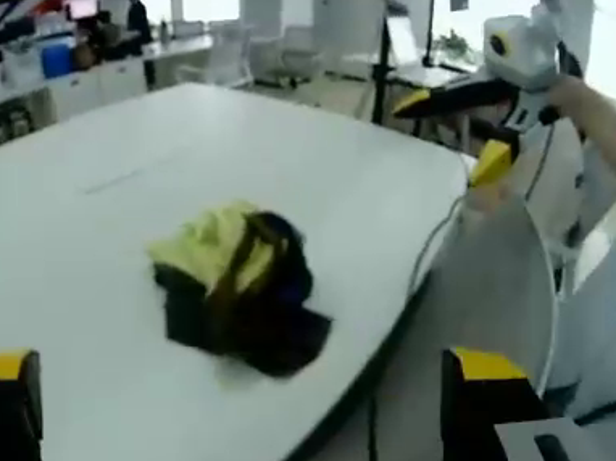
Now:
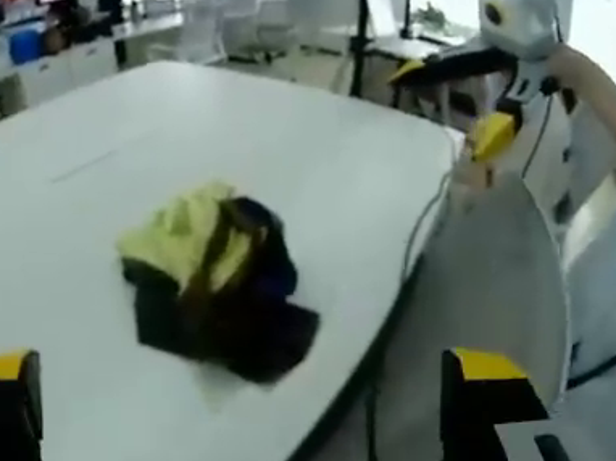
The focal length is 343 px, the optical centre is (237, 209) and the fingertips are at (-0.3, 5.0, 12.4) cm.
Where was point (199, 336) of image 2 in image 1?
[222, 336]
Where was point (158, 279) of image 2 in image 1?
[188, 284]
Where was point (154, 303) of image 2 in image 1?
[181, 305]
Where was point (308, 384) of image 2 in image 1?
[319, 380]
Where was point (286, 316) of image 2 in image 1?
[301, 320]
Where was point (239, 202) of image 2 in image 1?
[264, 216]
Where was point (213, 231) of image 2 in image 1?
[240, 241]
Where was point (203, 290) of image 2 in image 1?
[229, 292]
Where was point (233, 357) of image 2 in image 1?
[250, 351]
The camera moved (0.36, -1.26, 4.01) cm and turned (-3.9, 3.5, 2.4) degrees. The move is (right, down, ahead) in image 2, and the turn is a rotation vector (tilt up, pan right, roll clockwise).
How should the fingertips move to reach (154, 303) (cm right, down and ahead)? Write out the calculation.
In image 1: (181, 305)
Lens distortion: too large to triangulate
Estimated depth ≈ 33.5 cm
Right of the camera ≈ -8.6 cm
Down from the camera ≈ 9.7 cm
Offset = (right, down, depth) - fingertips = (-8.6, 9.7, 33.5) - (-0.3, 5.0, 12.4) = (-8.3, 4.7, 21.1) cm
Between the fingers? no
